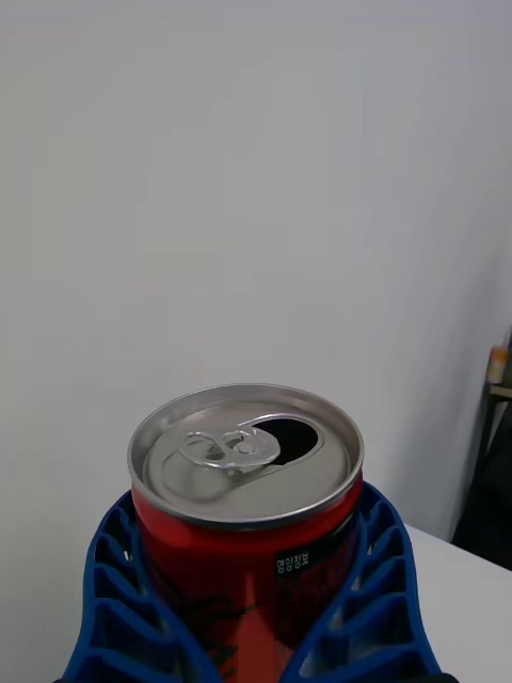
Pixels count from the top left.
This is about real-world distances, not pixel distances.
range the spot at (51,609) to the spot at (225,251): 229 millimeters
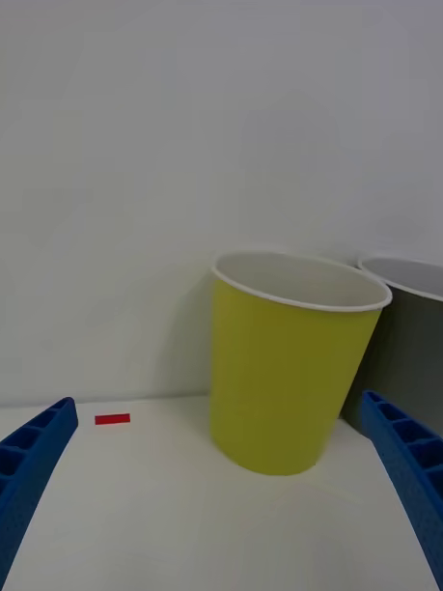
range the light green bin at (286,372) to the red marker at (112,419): 256 millimeters
